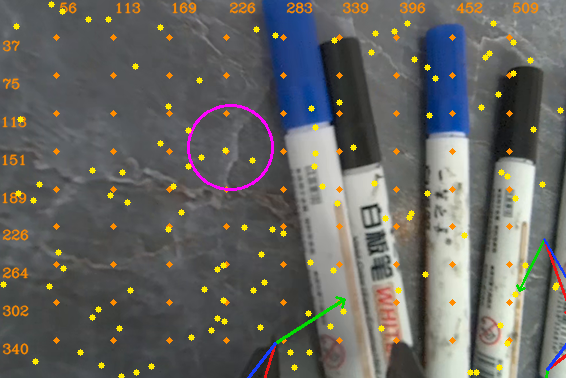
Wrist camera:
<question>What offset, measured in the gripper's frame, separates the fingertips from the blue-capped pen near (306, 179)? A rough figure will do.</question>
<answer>left 0 cm, up 4 cm, forward 3 cm</answer>
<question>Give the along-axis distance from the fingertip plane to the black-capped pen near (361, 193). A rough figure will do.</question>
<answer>3 cm</answer>
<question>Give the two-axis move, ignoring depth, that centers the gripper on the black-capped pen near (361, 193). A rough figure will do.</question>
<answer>right 1 cm, up 3 cm</answer>
